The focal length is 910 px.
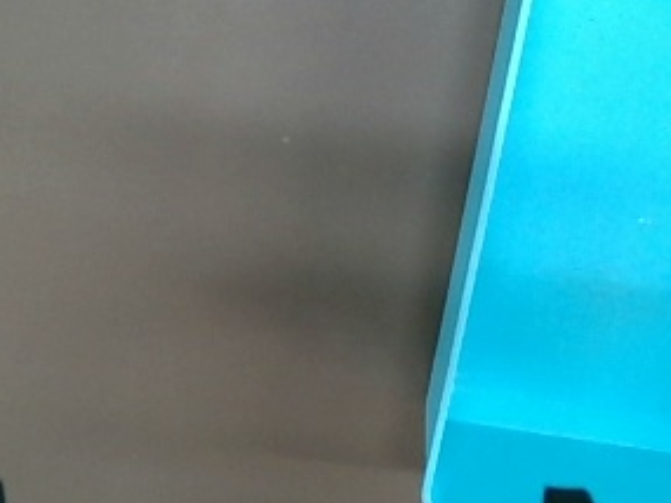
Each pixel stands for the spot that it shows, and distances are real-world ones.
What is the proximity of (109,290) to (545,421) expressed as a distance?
0.29 metres

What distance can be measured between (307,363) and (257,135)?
151 mm

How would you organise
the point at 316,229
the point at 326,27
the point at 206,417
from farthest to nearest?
the point at 206,417, the point at 316,229, the point at 326,27

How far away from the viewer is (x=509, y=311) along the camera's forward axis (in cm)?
57.9

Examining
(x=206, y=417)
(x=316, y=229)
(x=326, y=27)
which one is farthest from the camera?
(x=206, y=417)

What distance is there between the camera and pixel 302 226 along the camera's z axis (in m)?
0.56

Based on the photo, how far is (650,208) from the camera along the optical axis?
0.56 m

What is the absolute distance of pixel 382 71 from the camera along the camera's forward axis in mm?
536

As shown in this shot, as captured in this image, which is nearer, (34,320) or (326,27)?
(326,27)

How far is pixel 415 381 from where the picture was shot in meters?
0.59

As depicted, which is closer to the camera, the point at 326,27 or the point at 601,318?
the point at 326,27

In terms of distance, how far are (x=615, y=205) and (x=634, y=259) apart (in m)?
0.04

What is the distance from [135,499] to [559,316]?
0.30 metres

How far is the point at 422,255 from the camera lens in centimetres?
56.9

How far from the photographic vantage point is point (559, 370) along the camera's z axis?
59.0 cm

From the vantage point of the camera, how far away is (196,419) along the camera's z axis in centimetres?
60.4

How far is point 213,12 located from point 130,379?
24.1 cm

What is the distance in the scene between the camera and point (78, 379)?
0.60m

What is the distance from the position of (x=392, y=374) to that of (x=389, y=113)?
0.554ft

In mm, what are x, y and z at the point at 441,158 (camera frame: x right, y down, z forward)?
(64, -57, 551)

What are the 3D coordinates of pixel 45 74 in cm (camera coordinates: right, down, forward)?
(-17.4, -10.7, 54.0)

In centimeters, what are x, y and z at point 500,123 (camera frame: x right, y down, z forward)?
(8.1, -6.4, 44.8)
